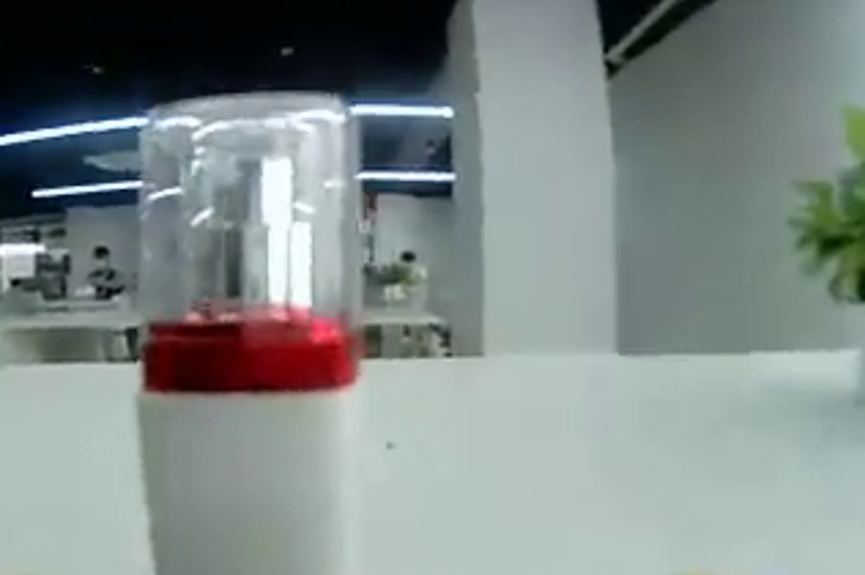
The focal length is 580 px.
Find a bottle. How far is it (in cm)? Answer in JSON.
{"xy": [250, 173], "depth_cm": 9.0}
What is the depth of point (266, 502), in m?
0.087
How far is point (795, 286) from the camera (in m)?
1.980
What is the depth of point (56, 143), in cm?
432.8
